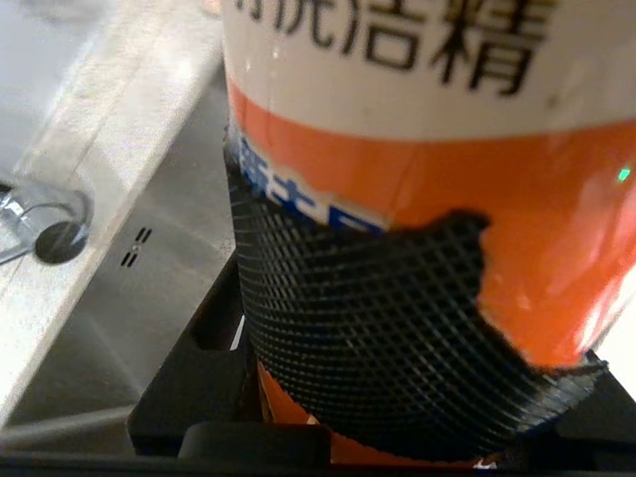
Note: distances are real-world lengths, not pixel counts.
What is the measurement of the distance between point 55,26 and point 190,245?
0.256 m

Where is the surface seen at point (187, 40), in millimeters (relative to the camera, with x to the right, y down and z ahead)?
(-140, -214, 469)

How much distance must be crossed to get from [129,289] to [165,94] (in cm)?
21.9

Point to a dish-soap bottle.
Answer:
(488, 172)

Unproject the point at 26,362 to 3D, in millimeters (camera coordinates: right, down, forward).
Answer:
(-296, 126, 441)

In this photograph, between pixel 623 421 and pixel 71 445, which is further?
pixel 71 445

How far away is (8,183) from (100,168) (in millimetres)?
105

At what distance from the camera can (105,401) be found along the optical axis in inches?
21.35

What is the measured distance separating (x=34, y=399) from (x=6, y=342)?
67 millimetres

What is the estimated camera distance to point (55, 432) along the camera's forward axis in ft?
1.621

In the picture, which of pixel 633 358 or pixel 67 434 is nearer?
pixel 633 358

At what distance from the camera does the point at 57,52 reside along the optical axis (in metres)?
0.421

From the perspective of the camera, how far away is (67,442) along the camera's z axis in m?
0.499

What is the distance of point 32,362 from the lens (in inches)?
17.42

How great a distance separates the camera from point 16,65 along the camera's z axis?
1.317 ft

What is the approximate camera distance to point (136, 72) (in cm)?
47.9

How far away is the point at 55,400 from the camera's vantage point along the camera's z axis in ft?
1.583

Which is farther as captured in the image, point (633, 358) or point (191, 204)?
point (191, 204)
